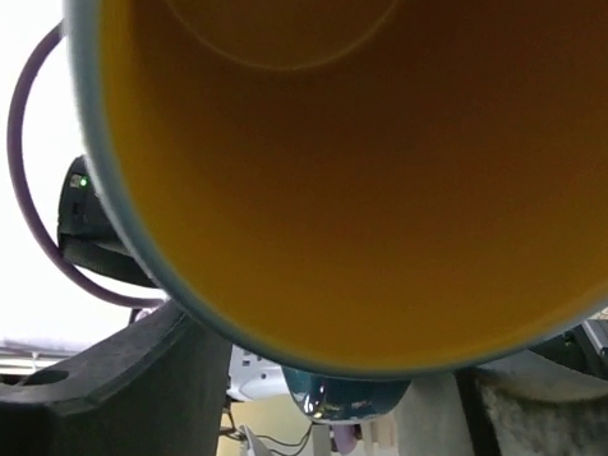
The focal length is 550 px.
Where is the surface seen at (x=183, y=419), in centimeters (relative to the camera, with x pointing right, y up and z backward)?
(-1.8, -2.9, -8.5)

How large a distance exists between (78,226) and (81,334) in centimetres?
70.7

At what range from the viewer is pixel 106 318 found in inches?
34.76

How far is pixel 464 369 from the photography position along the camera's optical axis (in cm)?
7.8

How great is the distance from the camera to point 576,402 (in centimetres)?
4.2

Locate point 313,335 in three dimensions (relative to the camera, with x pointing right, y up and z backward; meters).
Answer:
(0.001, -0.015, -0.076)

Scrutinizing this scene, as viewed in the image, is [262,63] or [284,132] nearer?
[284,132]

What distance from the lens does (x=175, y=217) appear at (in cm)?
7.3

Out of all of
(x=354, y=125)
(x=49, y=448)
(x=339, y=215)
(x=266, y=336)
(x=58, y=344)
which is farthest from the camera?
(x=58, y=344)

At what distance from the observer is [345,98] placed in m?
0.13

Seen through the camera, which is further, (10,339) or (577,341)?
(10,339)

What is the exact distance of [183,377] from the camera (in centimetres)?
8.6

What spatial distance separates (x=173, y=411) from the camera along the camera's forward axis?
0.263 feet

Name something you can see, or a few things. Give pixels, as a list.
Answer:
- handle [342,395]

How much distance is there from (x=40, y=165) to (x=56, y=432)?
2.609ft

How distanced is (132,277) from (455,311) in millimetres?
262

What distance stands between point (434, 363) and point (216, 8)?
9.9 cm

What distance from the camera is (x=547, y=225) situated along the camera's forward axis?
0.09 metres
